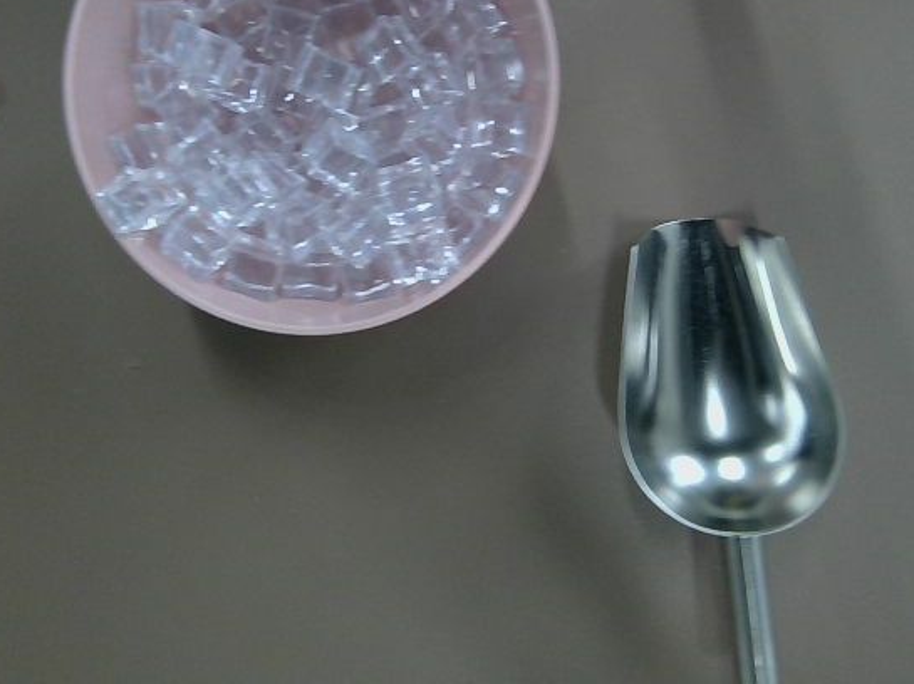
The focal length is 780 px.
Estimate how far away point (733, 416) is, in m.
0.357
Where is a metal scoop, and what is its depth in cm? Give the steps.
Pixel: (728, 408)
Edge pixels: (624, 451), (841, 451)
Size in the image = 841 − 624 = 217 px
Real size ≈ 9.8 cm
Distance = focal length × real size / size in the image = 780 × 9.8 / 217 = 35.2 cm
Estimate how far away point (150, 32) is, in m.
0.344
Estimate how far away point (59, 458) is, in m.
0.417
